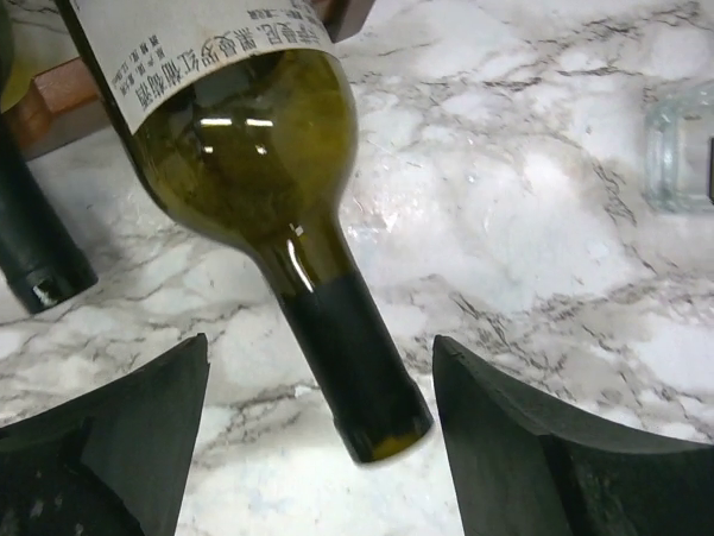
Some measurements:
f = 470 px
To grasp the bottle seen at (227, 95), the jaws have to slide left.
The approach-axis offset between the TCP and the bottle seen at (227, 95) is 3.5cm.
